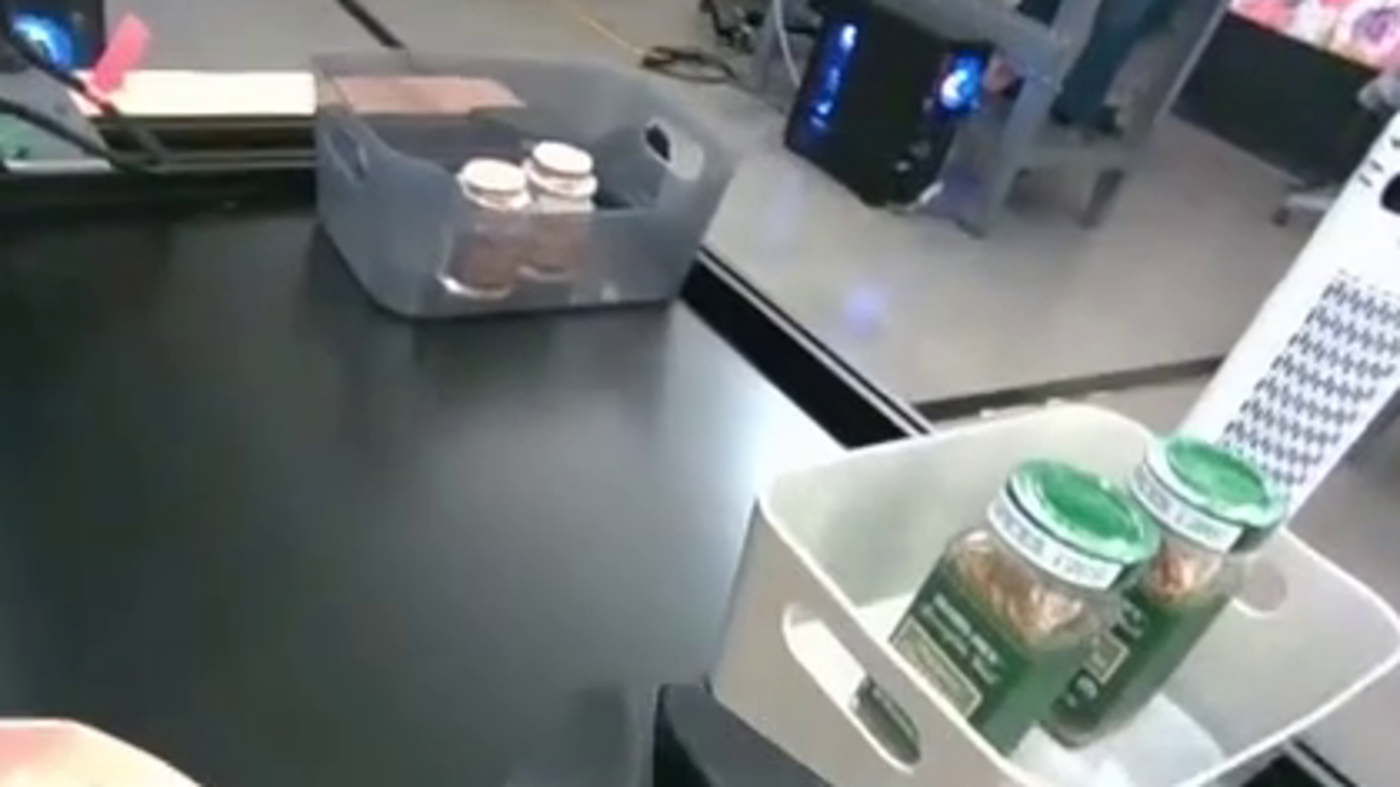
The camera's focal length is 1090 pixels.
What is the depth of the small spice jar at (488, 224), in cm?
51.4
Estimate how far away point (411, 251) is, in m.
0.51
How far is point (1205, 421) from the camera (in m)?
1.32
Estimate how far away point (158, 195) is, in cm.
55.9
